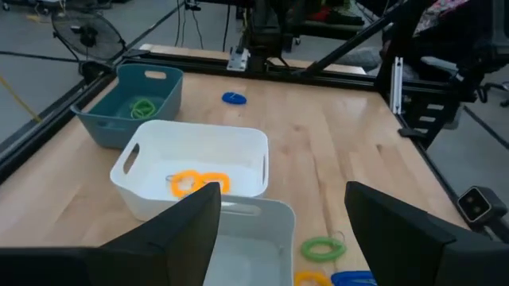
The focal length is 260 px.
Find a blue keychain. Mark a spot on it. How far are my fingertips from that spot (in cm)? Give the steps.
Where the fingertips would meet: at (280, 190), depth ≈ 11.0 cm
Blue keychain: at (234, 98), depth ≈ 62.3 cm
Forward = object depth - fingertip depth = 62.3 - 11.0 = 51.3 cm
Right of the fingertips ≈ -6.4 cm
Down from the fingertips ≈ -13.2 cm
Straight-line distance = √(forward² + right² + down²) = √(51.3² + (-6.4)² + (-13.2)²) = 53.4 cm
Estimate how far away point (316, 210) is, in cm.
40.0
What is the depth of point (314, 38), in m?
1.093
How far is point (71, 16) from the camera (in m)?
2.359
